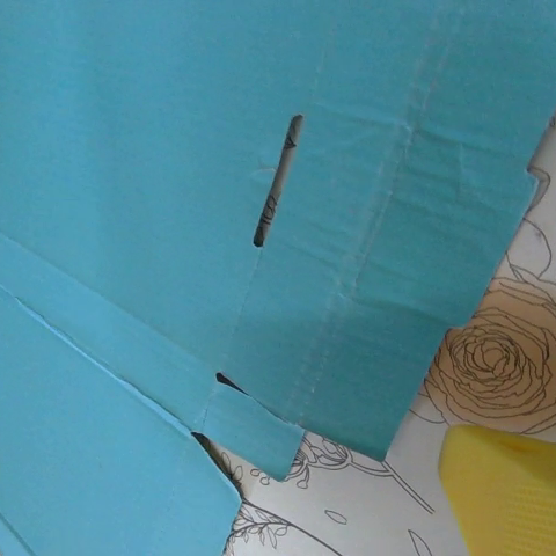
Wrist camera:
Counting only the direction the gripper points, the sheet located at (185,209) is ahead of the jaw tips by 8.6 centimetres.
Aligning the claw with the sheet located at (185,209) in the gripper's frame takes 0.9 centimetres left and 2.6 centimetres up.
